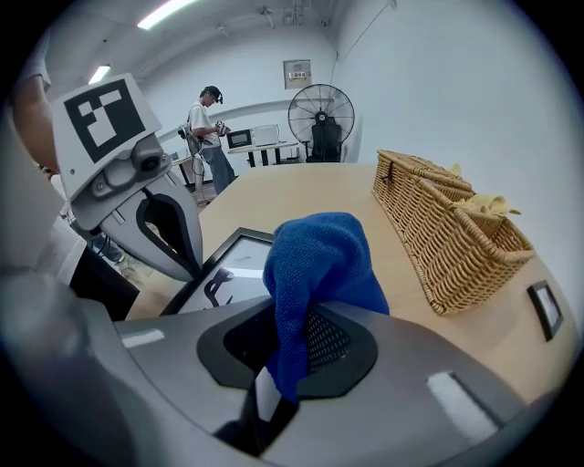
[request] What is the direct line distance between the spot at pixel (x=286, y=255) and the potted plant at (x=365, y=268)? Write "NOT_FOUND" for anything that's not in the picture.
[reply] NOT_FOUND
